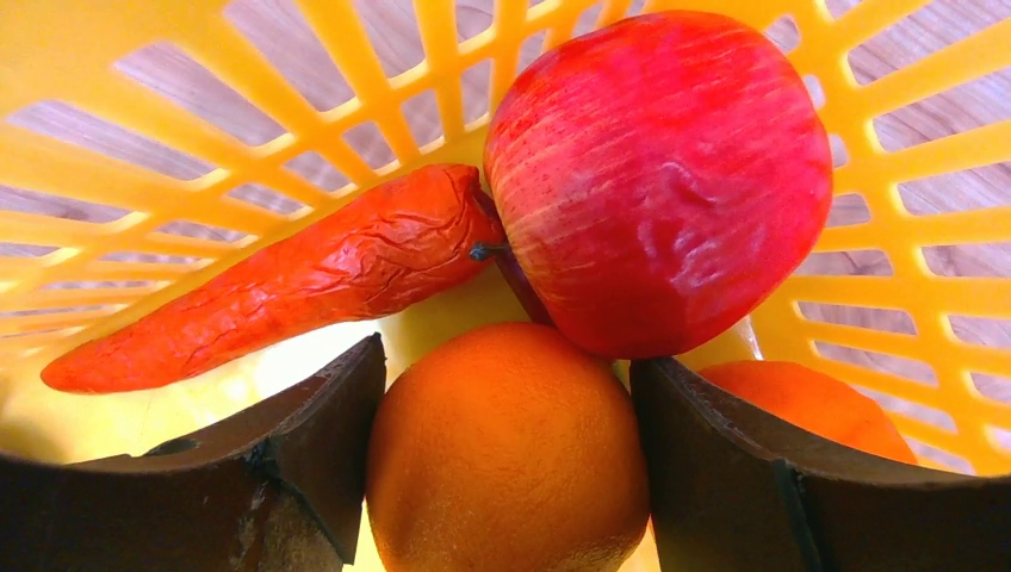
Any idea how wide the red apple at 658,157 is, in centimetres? Approximately 6.4 cm
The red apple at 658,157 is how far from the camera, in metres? Approximately 0.092 m
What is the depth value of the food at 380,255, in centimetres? Approximately 13.0 cm
